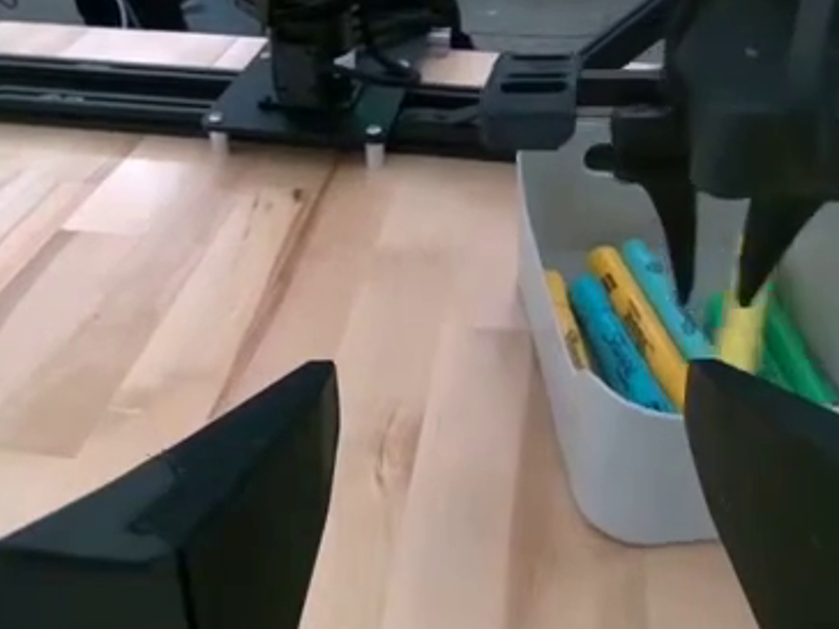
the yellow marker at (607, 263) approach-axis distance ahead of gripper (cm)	26.8
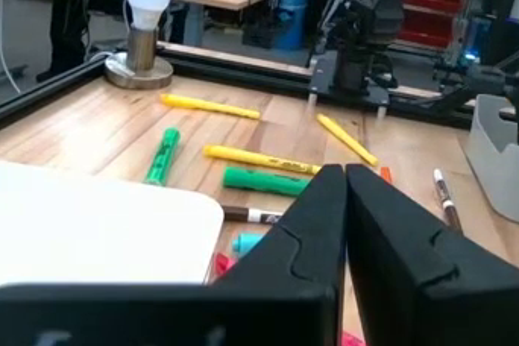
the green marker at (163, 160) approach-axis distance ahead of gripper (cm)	34.9
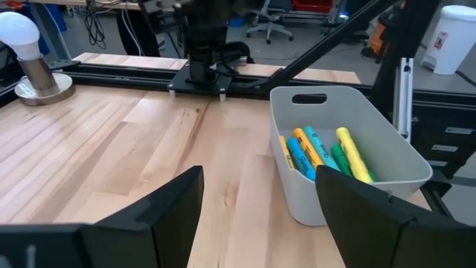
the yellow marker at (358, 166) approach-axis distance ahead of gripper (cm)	18.1
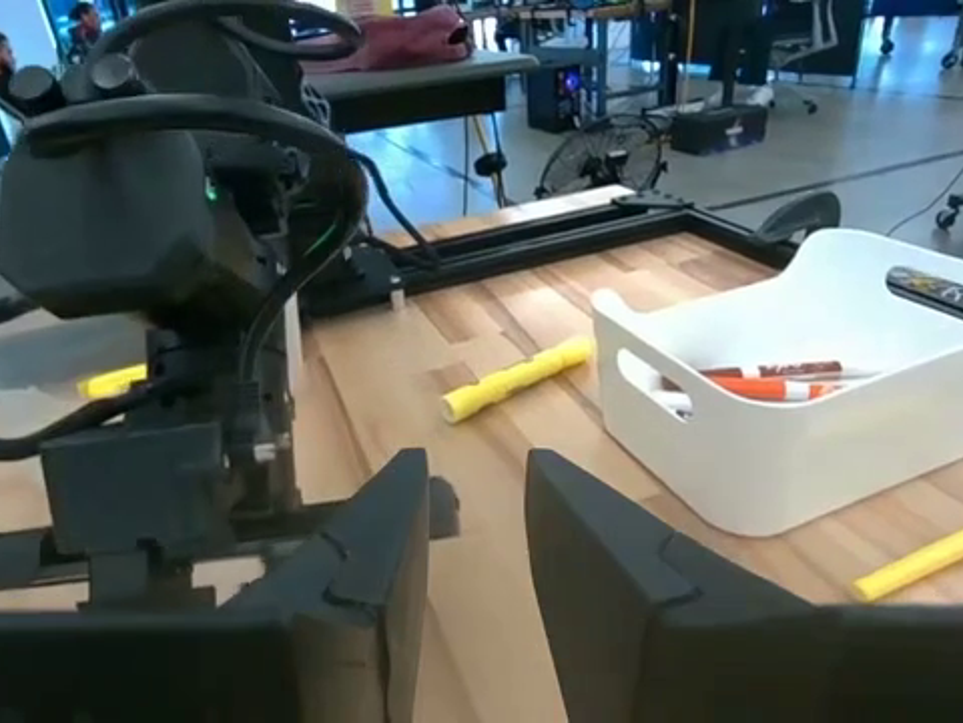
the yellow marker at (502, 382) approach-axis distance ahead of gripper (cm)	29.1
